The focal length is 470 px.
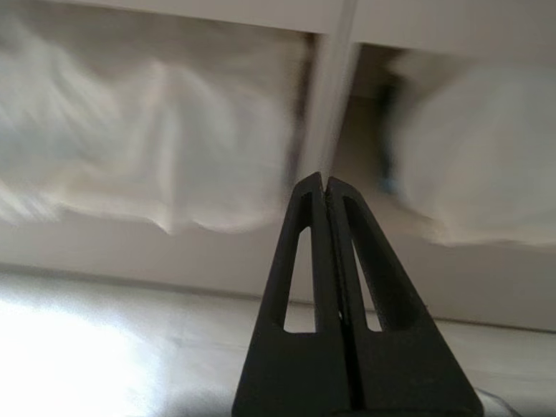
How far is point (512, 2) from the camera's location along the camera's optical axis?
45.1 centimetres

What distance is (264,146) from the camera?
0.795 m

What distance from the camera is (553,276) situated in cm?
92.3

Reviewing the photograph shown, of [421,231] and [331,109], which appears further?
[421,231]

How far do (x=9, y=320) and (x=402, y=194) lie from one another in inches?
36.74

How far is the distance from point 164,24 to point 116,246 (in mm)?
467

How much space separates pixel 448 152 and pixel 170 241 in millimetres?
548

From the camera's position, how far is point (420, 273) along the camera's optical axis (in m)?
0.955

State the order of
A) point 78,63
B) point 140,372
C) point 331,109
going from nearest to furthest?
point 331,109
point 78,63
point 140,372

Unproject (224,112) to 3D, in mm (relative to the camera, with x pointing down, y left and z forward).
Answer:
(-157, 86, 758)

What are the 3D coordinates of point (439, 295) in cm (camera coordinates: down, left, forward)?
(19.6, -36.5, 104.6)

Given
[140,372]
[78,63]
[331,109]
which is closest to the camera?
[331,109]

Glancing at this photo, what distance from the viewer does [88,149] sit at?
2.685ft

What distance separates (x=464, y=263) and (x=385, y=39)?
0.554 metres

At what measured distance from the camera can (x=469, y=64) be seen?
0.643 m

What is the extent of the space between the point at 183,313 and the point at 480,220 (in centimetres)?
69.6

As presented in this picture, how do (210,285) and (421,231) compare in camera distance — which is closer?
(421,231)

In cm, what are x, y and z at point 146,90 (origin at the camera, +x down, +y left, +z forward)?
(-18.5, 20.5, 73.3)

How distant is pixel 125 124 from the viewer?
76.9 centimetres

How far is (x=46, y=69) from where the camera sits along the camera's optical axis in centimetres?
73.4

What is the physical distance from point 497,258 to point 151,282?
76.6 centimetres

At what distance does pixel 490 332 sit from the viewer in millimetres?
1184

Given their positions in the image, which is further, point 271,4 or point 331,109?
point 331,109
